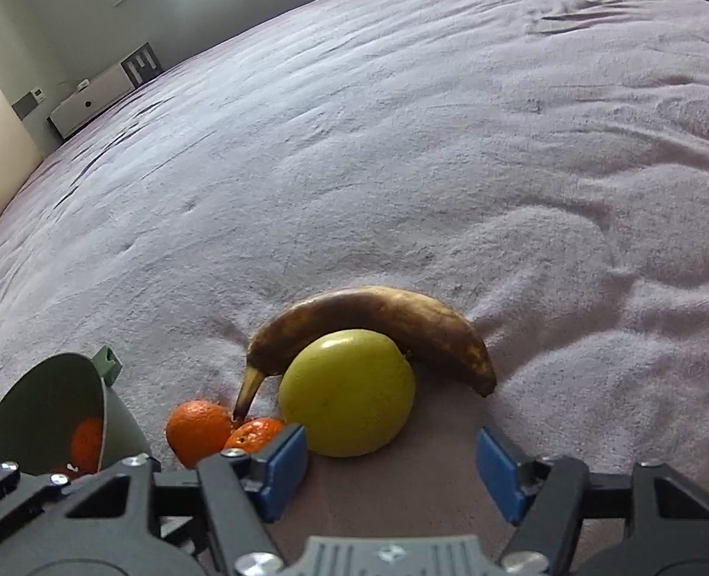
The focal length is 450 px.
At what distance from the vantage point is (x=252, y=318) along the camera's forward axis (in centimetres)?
33.7

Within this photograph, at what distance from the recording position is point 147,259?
0.475 metres

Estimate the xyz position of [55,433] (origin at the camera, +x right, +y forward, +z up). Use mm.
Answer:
(-254, 305, -114)

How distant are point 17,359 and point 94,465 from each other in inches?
13.04

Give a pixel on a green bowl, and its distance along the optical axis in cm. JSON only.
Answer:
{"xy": [51, 408], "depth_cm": 29.9}

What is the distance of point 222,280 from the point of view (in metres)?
0.384

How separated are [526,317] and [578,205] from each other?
0.343ft

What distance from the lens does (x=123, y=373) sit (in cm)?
36.0

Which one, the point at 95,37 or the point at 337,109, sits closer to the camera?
the point at 337,109

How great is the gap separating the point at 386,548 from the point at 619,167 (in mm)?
336

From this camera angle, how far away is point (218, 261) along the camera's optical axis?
0.406 metres

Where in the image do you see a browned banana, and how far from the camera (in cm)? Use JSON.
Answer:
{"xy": [376, 321], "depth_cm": 24.5}

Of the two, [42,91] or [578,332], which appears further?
[42,91]

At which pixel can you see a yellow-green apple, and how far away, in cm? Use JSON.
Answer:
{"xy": [349, 392], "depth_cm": 21.3}

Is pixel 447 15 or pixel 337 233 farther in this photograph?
pixel 447 15

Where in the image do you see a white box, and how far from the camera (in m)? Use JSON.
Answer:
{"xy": [90, 97], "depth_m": 1.699}

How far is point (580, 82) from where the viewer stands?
0.396m

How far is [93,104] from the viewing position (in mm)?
1717

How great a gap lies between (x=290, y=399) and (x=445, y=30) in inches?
25.98

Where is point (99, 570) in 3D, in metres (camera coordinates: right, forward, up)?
(-0.038, 0.048, -0.039)

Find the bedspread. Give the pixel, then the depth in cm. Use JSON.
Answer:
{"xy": [460, 131], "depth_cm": 39.7}

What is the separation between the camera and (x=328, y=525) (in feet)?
0.686
